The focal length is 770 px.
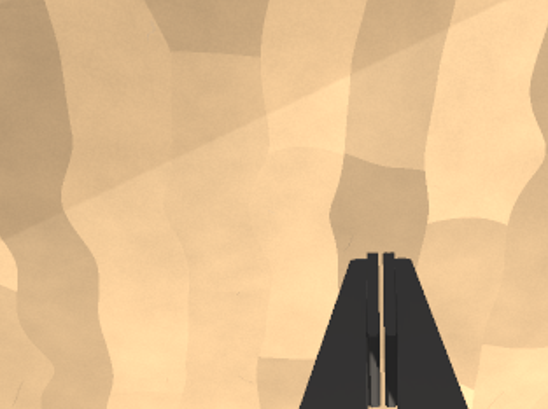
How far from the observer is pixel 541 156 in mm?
237

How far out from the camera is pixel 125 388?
0.331m

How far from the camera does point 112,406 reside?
0.340 meters

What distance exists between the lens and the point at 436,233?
0.861ft

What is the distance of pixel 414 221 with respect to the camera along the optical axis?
25.9 cm

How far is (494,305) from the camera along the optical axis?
285mm

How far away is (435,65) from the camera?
0.218 meters

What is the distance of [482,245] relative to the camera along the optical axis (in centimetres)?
26.5

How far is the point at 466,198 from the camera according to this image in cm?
25.1
